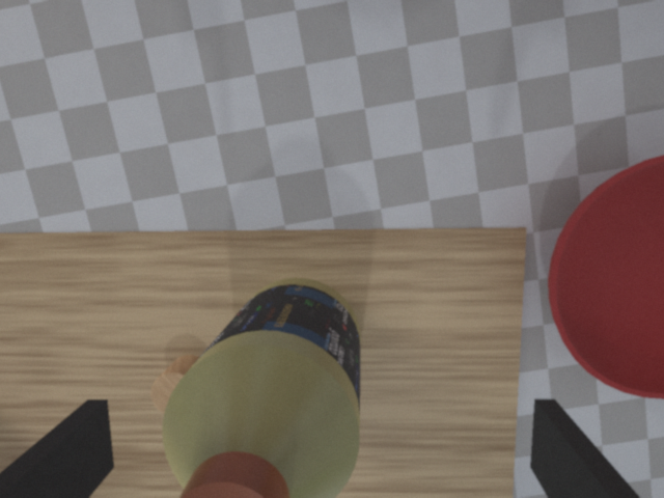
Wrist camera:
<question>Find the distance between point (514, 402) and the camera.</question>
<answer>258 mm.</answer>
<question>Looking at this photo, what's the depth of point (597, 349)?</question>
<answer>232 mm.</answer>
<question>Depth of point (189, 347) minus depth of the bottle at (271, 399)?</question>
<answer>120 mm.</answer>
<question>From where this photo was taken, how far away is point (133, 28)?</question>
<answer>239 mm.</answer>
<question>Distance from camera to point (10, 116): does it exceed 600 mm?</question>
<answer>No.</answer>
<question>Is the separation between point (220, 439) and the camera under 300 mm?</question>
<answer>Yes.</answer>
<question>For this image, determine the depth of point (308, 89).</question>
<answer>238 mm.</answer>
